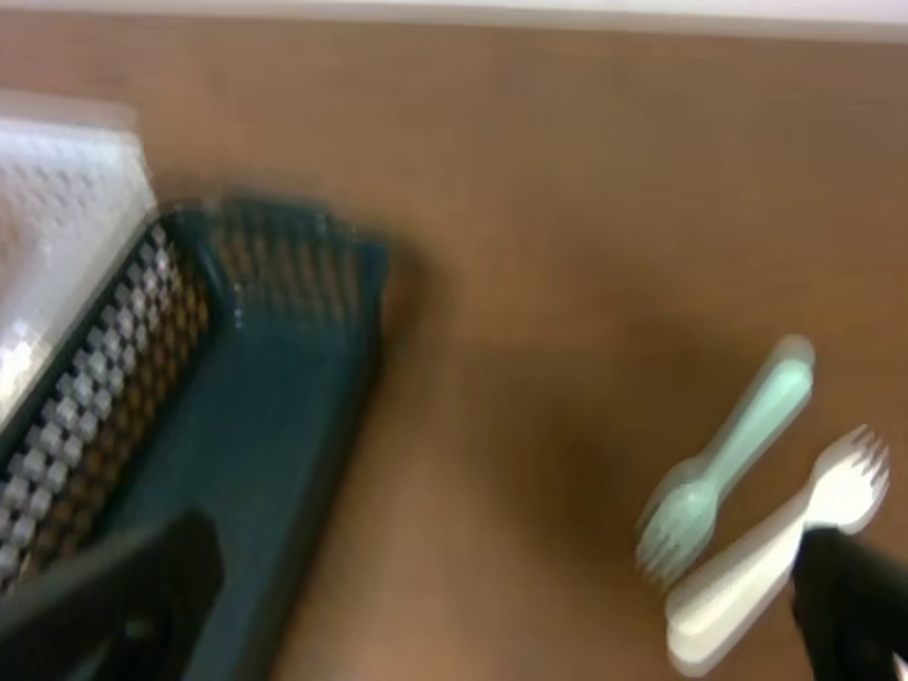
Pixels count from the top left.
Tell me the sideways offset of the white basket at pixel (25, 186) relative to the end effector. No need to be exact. Left by 28 cm.
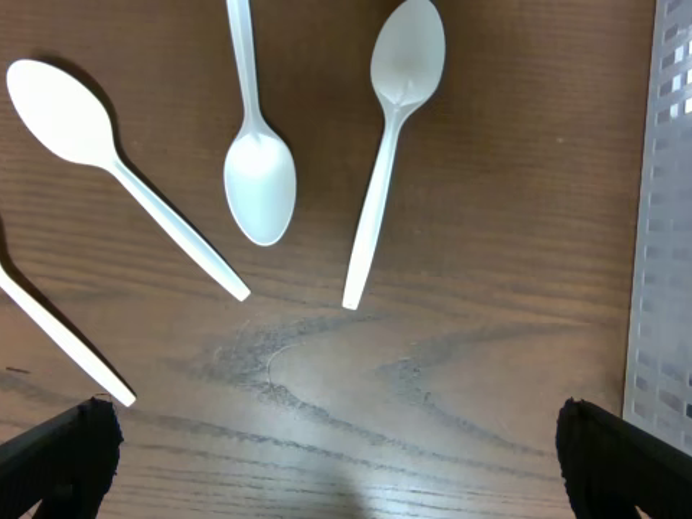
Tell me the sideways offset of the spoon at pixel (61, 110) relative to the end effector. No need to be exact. Left by 14 cm.
